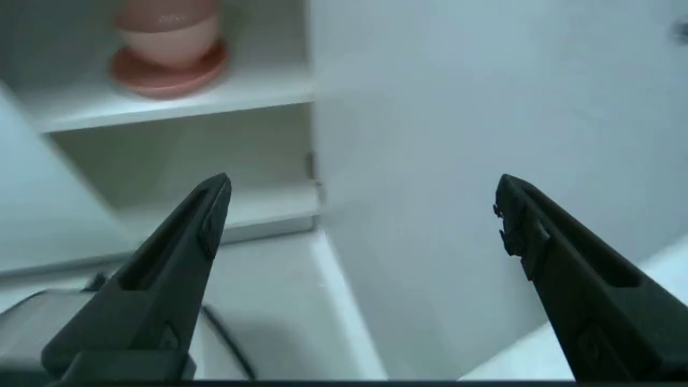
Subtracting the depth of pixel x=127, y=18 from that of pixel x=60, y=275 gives 25 cm.
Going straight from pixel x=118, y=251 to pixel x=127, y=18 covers 43 cm.
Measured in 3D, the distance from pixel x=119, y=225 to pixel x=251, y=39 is 41 cm.
